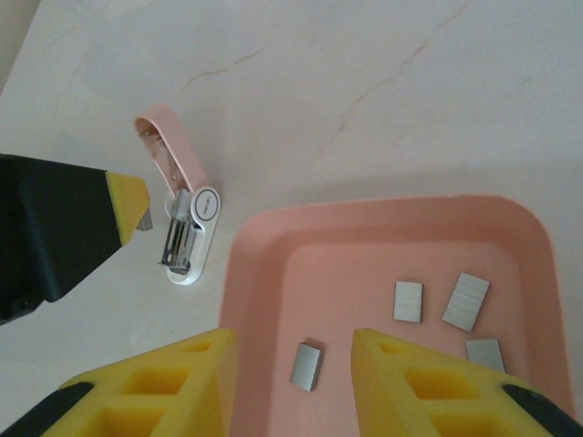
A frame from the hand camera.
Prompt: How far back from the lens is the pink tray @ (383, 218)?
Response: 0.156 m

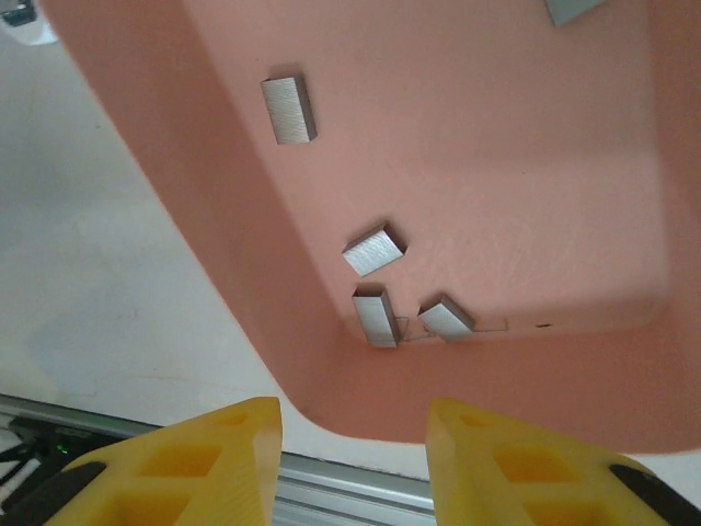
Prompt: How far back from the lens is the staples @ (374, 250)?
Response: 0.153 m

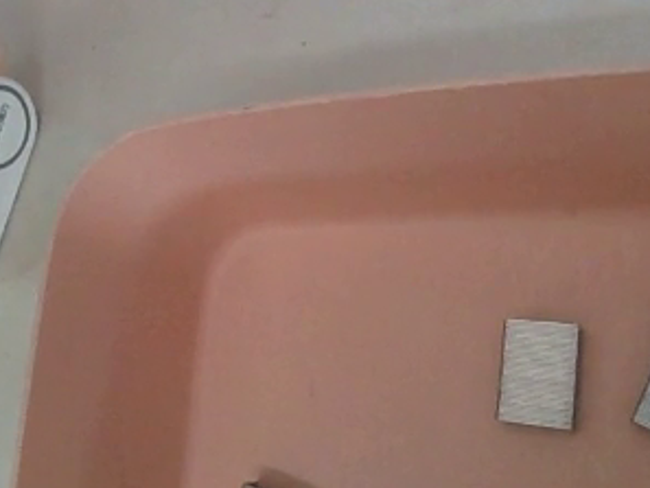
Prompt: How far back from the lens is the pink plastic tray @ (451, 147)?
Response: 0.139 m

